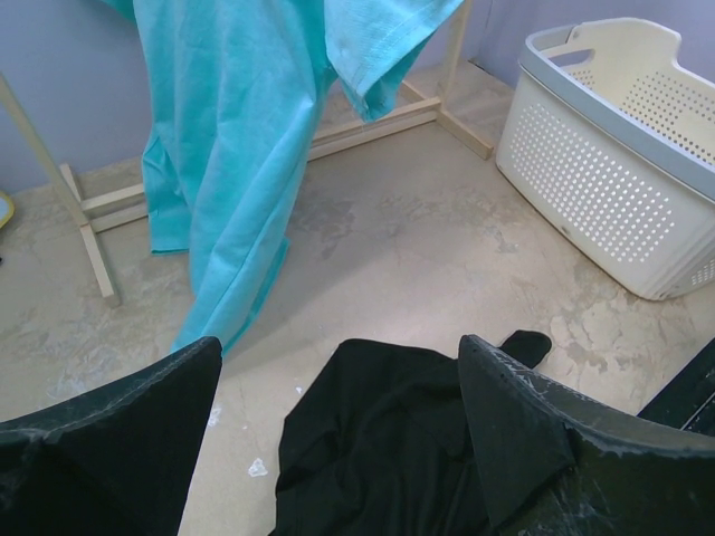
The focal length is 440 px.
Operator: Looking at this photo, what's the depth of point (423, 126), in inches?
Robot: 30.5 in.
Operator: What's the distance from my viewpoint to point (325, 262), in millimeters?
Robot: 563 mm.
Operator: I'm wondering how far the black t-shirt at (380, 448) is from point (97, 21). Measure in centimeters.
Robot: 60.8 cm.
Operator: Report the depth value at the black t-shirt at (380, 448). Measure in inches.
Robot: 14.5 in.
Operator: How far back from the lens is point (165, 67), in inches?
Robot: 18.6 in.
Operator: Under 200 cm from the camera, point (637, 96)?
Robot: Yes.
